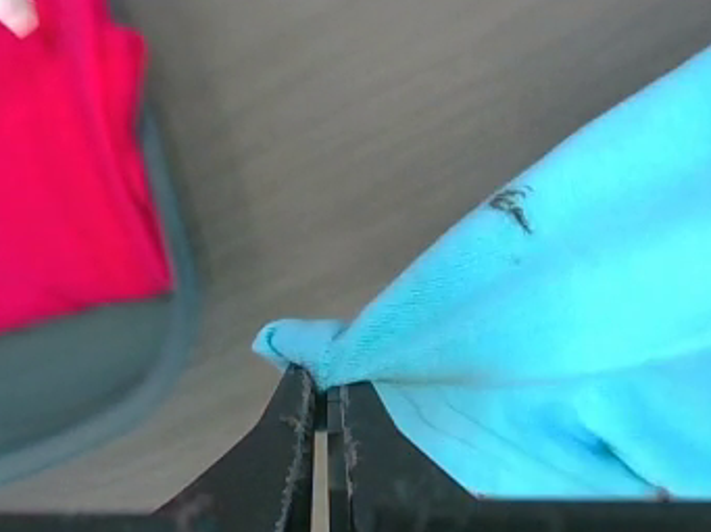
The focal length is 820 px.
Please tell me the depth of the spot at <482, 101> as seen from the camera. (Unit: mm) about 478 mm
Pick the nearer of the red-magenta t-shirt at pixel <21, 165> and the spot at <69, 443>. the spot at <69, 443>
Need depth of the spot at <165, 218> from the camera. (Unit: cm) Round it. about 43 cm
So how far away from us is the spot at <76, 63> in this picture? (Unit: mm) about 444 mm
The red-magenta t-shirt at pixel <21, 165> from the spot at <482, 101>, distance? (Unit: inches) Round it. about 11 in
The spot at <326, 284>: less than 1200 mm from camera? yes
